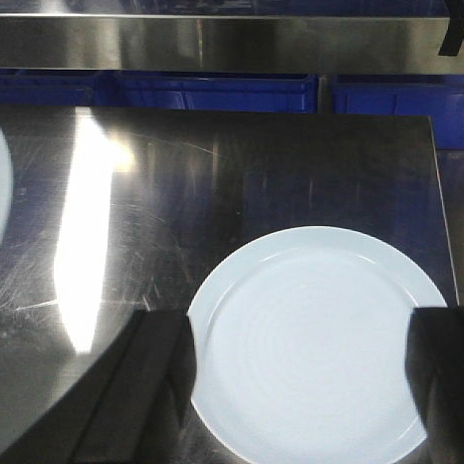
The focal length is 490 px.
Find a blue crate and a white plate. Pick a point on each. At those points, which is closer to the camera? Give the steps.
Blue crate: at (248, 93), depth: about 96.5 cm
White plate: at (299, 319), depth: about 35.6 cm
Compare the depths: 35.6 < 96.5
Closer: white plate
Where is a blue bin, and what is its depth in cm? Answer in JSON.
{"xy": [67, 83], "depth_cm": 90.0}
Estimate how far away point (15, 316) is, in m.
0.367
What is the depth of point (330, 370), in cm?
33.0
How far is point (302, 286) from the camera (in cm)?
37.5
